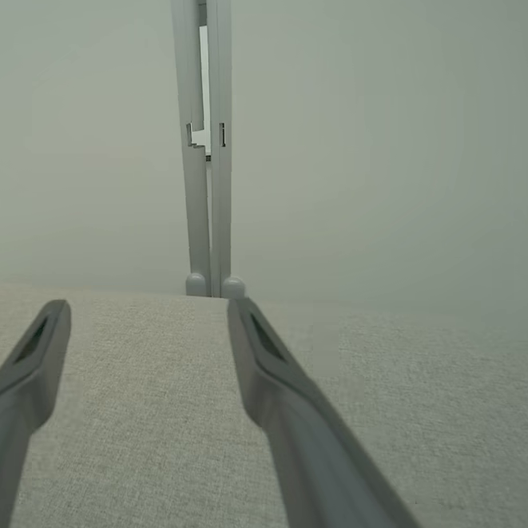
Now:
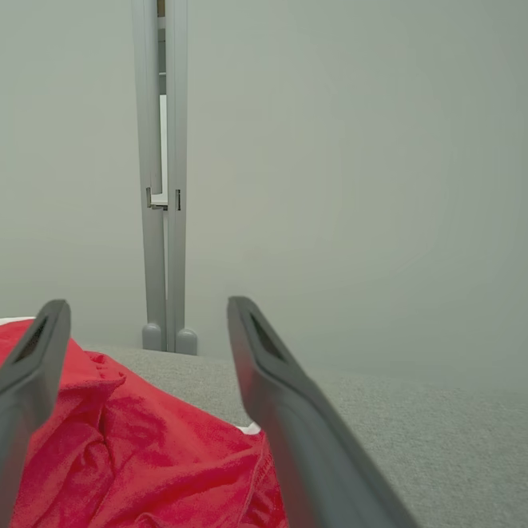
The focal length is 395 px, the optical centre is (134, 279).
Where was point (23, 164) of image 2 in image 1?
[53, 109]
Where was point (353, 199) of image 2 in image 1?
[426, 120]
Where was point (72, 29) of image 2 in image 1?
out of view
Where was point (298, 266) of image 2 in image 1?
[359, 202]
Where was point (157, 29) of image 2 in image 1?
out of view
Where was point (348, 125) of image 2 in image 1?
[422, 31]
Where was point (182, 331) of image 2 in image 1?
[228, 280]
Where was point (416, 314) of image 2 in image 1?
[495, 250]
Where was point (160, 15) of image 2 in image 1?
out of view
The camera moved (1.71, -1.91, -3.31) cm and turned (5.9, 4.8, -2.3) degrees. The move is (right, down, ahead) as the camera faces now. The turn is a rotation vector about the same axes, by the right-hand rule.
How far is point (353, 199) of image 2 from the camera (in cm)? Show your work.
Same point in image 1: (426, 120)
Lens distortion: too large to triangulate
Estimated depth ≈ 59.8 cm
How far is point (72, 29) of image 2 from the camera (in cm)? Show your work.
Same point in image 1: out of view, so can't triangulate
Estimated depth ≈ 63.0 cm
